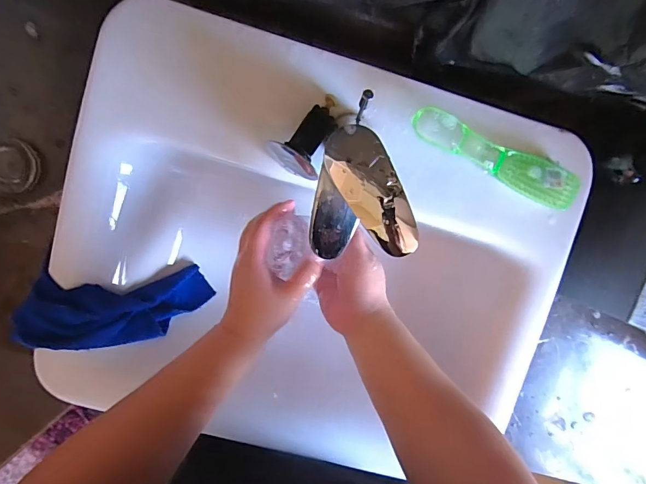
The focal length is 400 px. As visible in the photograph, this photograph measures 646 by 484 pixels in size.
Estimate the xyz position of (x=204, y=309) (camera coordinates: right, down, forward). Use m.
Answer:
(-0.151, 0.087, 0.521)

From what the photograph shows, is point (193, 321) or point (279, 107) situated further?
point (193, 321)

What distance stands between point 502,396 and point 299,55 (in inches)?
17.45

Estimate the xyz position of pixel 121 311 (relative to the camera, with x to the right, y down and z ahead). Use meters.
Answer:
(-0.224, 0.078, 0.454)

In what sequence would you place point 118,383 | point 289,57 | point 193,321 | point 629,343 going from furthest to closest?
point 629,343 > point 193,321 > point 118,383 > point 289,57

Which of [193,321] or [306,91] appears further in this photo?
[193,321]

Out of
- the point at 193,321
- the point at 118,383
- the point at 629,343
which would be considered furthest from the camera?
the point at 629,343

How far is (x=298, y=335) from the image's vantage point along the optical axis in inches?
21.41

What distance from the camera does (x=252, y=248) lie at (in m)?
0.402

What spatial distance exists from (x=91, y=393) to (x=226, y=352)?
181mm

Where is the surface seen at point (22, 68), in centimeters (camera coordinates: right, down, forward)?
(-36.2, -20.9, 50.6)

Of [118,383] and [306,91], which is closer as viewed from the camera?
[306,91]

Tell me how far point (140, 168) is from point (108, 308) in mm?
160

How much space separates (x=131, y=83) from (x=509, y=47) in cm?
35.7

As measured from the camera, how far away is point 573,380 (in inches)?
23.09

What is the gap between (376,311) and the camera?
16.22 inches

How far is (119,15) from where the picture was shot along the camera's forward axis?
400 mm

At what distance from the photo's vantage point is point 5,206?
0.507 m

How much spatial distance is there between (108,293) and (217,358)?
0.513 ft

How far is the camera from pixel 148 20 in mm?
406

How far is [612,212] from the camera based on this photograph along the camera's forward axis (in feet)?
1.604

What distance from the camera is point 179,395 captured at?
0.364 metres

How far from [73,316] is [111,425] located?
0.149 m
